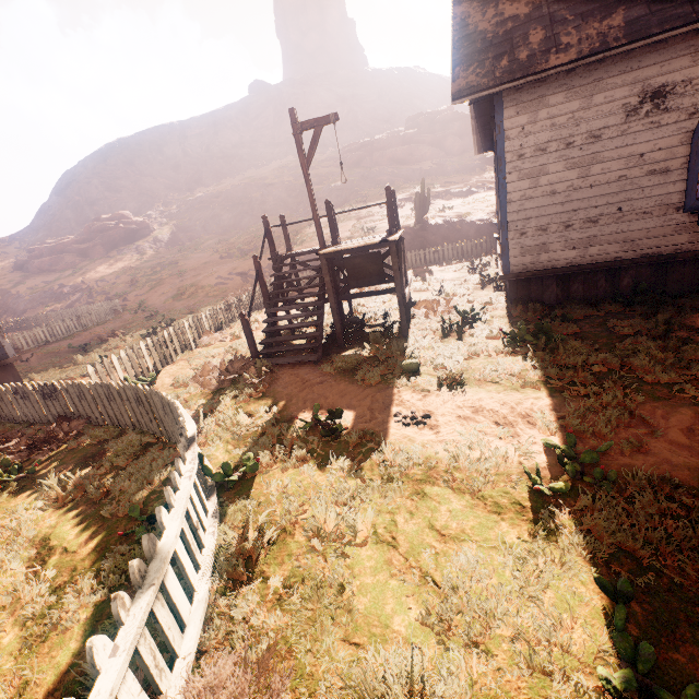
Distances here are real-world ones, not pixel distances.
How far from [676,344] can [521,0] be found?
8.23 metres

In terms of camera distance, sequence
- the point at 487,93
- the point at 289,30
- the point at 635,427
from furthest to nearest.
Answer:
the point at 289,30 > the point at 487,93 > the point at 635,427

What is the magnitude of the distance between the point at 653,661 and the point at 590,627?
0.42m

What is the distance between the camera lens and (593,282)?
27.4ft

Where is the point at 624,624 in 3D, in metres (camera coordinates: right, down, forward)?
(1.71, 1.71, 2.18)

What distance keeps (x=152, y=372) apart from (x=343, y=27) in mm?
86719

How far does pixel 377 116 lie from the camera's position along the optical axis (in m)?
60.9

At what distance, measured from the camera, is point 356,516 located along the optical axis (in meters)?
3.35

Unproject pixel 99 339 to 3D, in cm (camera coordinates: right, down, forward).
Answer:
(-1159, -48, 1623)

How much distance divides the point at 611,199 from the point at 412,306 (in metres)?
5.37

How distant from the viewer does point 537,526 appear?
3.09m

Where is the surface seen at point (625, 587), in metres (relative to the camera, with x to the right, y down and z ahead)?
(1.75, 1.51, 2.22)

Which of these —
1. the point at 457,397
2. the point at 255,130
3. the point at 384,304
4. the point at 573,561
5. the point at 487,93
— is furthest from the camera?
the point at 255,130

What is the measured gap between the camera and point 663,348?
5711 mm

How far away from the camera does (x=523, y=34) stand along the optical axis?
7395mm

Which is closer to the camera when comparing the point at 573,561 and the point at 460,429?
the point at 573,561

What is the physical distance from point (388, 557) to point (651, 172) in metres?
8.98

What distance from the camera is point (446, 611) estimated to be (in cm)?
260

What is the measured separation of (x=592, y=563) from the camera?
109 inches

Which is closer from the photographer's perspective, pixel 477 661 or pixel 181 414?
pixel 477 661

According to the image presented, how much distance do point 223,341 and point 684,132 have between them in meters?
12.7

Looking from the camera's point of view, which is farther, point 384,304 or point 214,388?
point 384,304

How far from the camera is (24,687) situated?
274cm
